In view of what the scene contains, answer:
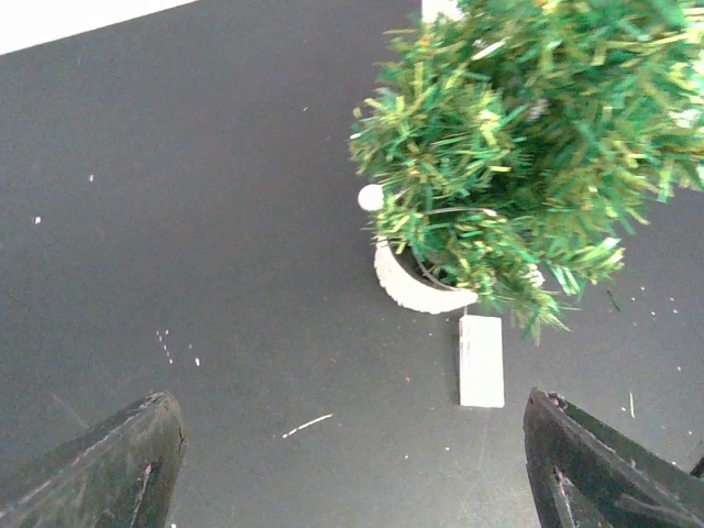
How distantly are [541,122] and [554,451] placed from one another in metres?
0.19

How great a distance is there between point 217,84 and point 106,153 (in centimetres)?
13.9

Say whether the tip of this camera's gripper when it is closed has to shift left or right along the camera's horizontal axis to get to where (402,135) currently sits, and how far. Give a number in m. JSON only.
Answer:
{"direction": "right", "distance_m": 0.021}

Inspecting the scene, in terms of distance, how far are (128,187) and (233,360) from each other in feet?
0.64

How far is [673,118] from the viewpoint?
182mm

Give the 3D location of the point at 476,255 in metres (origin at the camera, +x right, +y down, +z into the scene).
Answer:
(0.061, -0.006, 0.215)

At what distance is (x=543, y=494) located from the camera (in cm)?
8.5

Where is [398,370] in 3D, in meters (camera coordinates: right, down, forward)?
(0.039, 0.088, 0.371)

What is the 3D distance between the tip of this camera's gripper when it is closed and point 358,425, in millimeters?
269

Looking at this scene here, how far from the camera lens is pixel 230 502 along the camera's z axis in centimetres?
31.3

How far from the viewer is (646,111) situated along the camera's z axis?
0.594 ft

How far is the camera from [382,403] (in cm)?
35.8

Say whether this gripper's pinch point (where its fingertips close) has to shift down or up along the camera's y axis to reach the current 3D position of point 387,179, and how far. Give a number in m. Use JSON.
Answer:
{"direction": "up", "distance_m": 0.076}

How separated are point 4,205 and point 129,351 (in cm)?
18.1

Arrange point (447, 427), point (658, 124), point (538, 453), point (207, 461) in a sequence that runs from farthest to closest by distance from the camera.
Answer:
1. point (447, 427)
2. point (207, 461)
3. point (658, 124)
4. point (538, 453)

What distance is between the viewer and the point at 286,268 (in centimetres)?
39.4

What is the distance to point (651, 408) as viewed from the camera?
393 mm

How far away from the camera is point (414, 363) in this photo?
1.232ft

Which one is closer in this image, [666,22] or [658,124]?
[666,22]

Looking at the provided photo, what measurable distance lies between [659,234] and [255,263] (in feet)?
1.45

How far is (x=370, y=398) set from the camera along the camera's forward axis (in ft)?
1.17

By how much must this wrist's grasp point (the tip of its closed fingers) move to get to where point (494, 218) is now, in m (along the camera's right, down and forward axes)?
(0.068, -0.057, 0.115)

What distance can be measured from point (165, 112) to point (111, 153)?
7.0 cm

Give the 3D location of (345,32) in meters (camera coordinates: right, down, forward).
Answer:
(-0.009, -0.291, 0.534)

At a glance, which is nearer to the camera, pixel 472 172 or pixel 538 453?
pixel 538 453

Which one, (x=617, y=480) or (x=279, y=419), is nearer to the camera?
(x=617, y=480)

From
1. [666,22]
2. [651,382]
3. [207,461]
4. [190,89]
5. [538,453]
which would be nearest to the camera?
[538,453]
